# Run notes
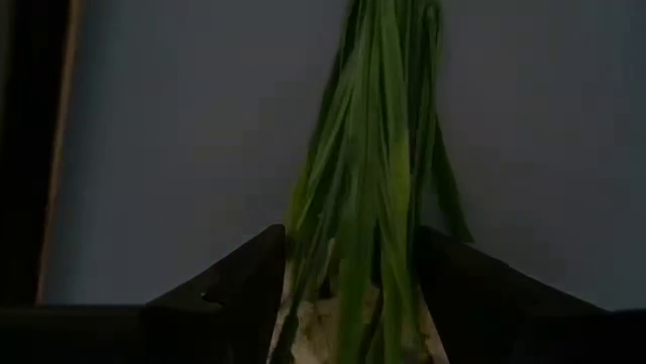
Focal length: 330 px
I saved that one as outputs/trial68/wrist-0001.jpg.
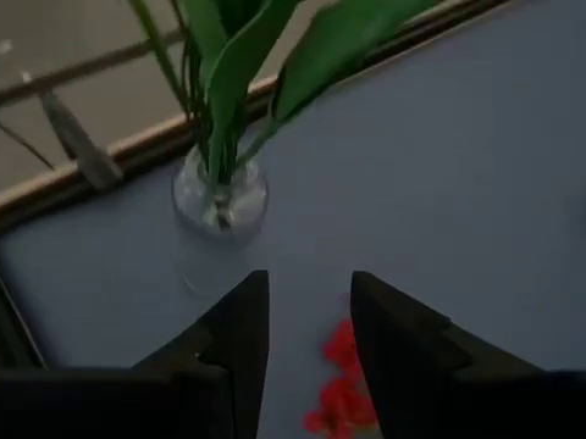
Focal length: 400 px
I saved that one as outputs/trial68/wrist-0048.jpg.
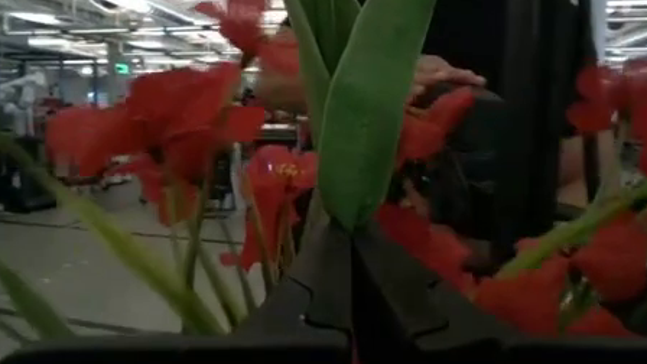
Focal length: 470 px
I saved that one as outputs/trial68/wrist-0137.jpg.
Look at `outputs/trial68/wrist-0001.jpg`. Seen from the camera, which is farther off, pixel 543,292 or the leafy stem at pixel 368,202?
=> The leafy stem at pixel 368,202.
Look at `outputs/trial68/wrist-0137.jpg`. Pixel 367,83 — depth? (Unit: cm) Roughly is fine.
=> 10 centimeters.
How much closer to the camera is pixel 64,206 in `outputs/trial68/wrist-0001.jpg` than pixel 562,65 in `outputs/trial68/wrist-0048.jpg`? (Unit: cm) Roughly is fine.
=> 39 centimeters.
